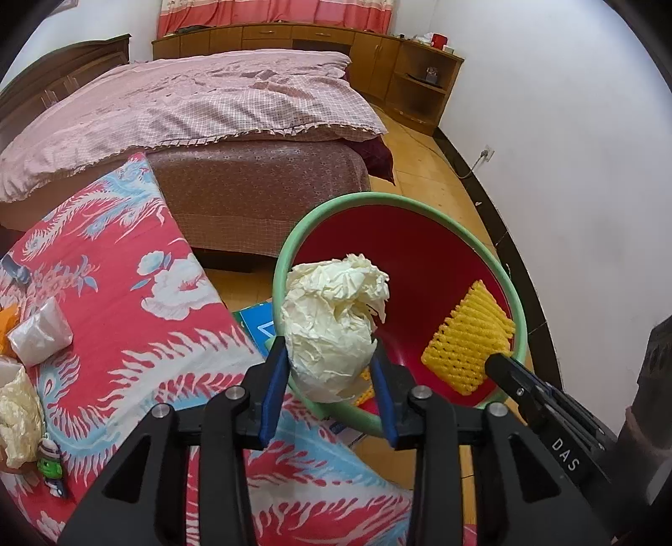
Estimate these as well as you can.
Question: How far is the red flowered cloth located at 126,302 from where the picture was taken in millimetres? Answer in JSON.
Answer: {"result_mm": 144}

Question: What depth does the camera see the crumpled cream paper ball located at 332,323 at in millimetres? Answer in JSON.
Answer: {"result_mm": 105}

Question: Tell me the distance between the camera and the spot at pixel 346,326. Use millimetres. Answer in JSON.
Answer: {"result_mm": 105}

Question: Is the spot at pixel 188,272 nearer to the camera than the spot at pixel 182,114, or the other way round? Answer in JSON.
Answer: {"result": "spot at pixel 188,272"}

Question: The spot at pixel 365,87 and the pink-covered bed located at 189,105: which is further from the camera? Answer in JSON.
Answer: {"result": "spot at pixel 365,87"}

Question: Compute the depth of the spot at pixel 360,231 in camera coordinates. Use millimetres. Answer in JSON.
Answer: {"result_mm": 287}

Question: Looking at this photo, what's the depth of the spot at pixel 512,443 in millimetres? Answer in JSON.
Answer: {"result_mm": 50}

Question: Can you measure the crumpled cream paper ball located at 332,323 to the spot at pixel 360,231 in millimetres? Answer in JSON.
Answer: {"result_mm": 198}

